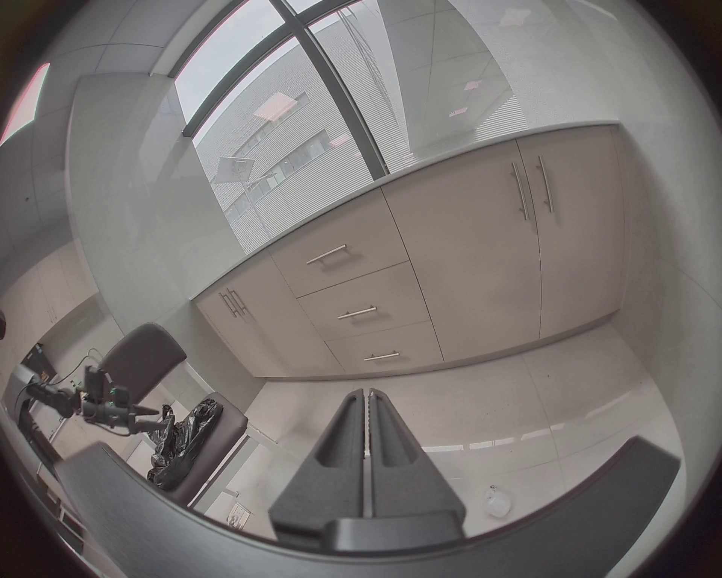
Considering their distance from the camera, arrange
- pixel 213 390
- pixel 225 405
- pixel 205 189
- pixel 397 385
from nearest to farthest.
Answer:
pixel 225 405, pixel 213 390, pixel 397 385, pixel 205 189

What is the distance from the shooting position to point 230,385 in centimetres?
103.6

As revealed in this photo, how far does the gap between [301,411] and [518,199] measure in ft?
4.165

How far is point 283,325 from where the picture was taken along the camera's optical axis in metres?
0.831

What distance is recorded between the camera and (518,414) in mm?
467

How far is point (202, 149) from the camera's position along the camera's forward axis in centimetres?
97.9

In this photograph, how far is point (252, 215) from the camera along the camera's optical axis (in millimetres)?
1204

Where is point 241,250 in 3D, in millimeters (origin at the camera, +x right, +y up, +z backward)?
(-941, 306, -1372)

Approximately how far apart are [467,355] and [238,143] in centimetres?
169.1

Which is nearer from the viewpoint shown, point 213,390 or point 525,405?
point 525,405

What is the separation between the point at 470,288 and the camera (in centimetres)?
53.8

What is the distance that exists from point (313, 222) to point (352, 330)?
41.5cm

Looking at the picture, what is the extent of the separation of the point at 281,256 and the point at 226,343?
867 millimetres

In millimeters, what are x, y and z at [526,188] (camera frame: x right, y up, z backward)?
(420, 255, -365)

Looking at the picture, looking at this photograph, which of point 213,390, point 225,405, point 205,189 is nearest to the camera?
point 225,405

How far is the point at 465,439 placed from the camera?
497mm

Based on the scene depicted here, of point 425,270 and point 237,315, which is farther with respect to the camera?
point 237,315

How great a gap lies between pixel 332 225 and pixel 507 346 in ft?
2.429

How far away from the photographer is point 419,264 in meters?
0.546

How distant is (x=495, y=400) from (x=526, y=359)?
232 mm

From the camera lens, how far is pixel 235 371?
1.105 m

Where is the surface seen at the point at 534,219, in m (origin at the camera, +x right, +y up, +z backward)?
(0.461, 0.183, -0.394)

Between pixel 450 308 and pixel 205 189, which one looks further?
pixel 205 189
